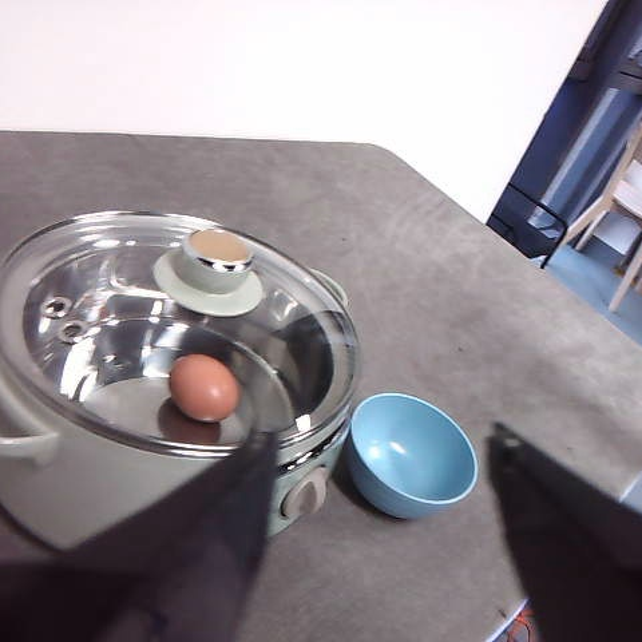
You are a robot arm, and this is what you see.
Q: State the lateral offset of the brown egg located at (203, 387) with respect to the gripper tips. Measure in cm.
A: It's 13 cm to the left.
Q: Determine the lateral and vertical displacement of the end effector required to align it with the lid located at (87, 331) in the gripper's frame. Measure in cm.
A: It's 21 cm to the left and 9 cm down.
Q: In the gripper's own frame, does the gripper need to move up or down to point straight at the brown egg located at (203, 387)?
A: It's down.
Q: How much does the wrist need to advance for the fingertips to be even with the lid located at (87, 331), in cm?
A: Around 29 cm forward.
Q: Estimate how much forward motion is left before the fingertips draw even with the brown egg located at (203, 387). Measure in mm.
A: 278 mm ahead.
